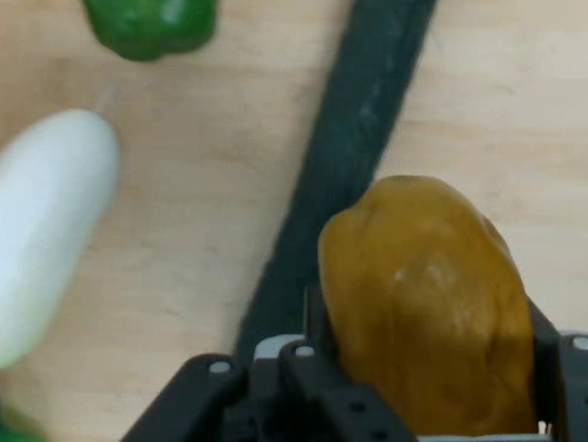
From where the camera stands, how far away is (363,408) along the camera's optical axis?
0.12 m

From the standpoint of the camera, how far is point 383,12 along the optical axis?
344mm

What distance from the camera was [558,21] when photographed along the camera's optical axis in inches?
14.06

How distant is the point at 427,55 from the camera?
36.2cm

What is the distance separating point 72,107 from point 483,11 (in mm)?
210

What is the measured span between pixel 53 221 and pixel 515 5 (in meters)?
0.24

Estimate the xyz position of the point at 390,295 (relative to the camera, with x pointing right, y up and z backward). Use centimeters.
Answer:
(2.0, -1.6, -15.4)

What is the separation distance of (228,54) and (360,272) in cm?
23.7

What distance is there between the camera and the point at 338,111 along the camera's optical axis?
1.131 feet

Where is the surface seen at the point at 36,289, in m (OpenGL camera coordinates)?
(-0.111, -0.030, -0.318)

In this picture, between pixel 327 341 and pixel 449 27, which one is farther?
pixel 449 27

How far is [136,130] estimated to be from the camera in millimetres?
373

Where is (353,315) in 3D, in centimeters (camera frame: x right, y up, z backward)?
(1.3, -2.0, -15.6)

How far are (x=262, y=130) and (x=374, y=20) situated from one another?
0.07 m

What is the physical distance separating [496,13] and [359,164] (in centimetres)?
10.1

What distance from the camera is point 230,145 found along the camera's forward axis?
36.8 cm

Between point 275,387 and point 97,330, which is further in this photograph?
point 97,330

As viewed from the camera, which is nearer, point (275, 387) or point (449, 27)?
point (275, 387)

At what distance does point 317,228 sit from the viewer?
34.4cm

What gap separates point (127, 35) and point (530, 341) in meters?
0.25

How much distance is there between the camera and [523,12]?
35.9 cm
